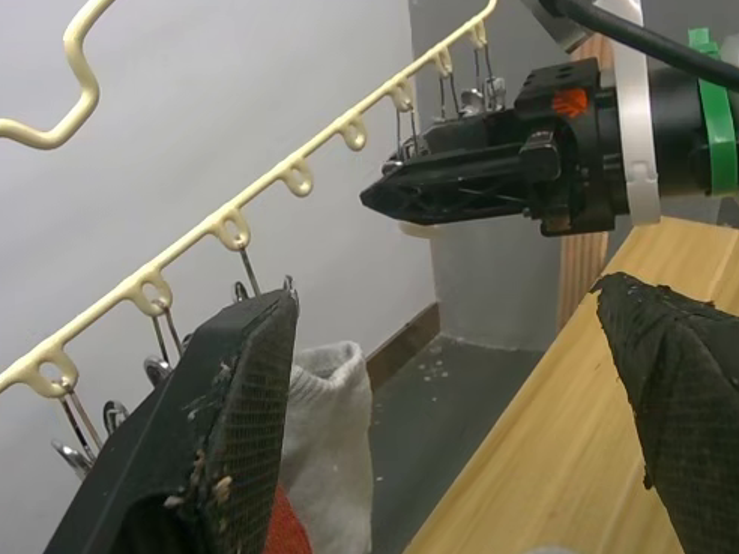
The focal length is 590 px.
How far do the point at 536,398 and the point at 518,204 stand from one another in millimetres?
290

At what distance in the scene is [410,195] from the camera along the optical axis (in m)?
0.210

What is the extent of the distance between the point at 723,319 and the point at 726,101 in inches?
5.22

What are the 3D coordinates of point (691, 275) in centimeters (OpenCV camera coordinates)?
(30.1, -0.1, 53.4)

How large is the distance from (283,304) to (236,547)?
0.121 ft

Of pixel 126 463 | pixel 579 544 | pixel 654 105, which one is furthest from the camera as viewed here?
pixel 579 544

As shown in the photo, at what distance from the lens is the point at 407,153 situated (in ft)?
0.720

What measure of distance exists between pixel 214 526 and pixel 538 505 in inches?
14.35

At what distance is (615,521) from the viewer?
361mm

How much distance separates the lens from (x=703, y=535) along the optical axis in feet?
0.232

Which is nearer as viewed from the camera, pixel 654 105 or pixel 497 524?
pixel 654 105

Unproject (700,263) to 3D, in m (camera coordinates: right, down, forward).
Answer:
(0.318, -0.013, 0.546)

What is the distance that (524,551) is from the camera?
360mm

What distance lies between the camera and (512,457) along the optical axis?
1.367 ft

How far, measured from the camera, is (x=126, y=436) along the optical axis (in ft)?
0.214

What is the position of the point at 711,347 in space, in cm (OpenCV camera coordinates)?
(4.2, 0.9, 7.0)

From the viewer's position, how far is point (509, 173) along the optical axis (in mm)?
190

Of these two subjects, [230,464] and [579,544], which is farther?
[579,544]

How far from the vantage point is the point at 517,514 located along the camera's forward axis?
0.382 meters

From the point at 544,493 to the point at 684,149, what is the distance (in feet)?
0.916

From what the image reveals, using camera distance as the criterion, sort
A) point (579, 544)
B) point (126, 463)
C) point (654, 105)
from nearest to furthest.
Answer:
point (126, 463) < point (654, 105) < point (579, 544)

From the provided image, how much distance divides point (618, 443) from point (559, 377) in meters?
0.072

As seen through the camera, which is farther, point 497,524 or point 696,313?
point 497,524
